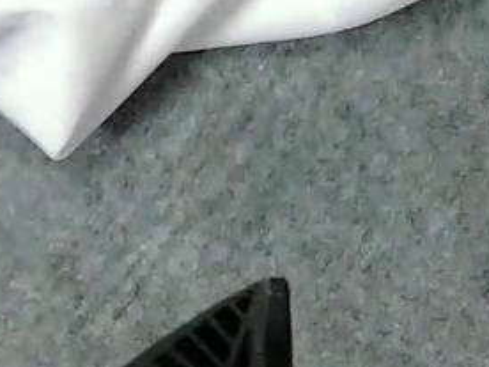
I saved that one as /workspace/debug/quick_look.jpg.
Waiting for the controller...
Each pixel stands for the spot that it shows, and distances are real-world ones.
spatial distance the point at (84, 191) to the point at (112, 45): 5 cm
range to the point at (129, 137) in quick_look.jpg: 24 cm
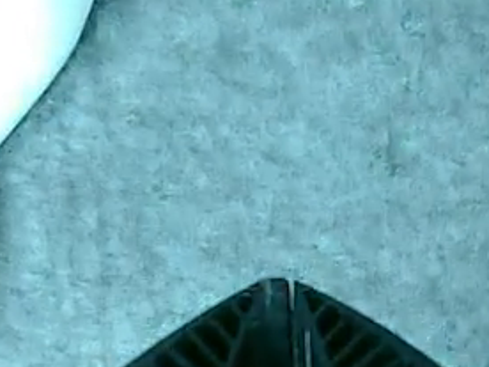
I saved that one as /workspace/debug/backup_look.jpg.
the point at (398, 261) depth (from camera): 22 cm
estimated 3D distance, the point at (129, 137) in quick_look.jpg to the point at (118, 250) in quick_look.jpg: 3 cm
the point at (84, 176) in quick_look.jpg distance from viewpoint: 24 cm
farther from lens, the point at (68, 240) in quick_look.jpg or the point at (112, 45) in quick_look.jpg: The point at (68, 240) in quick_look.jpg
